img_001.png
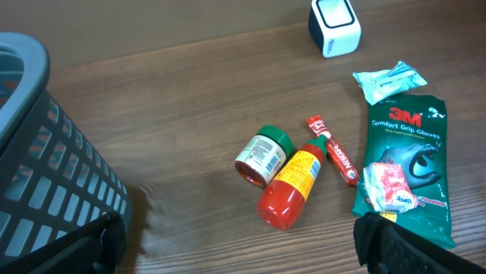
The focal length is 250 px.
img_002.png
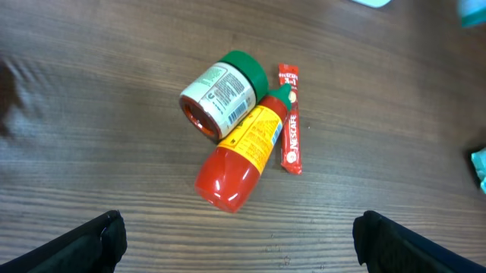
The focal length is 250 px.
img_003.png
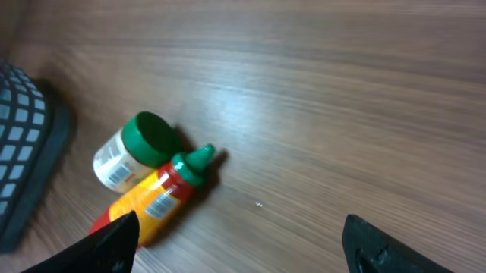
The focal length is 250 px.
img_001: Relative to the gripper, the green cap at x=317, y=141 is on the right.
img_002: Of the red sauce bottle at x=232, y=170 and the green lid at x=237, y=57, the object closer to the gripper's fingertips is the red sauce bottle.
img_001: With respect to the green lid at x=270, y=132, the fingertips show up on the left side of the frame.
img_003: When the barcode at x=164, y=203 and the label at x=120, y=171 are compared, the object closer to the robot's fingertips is the barcode.
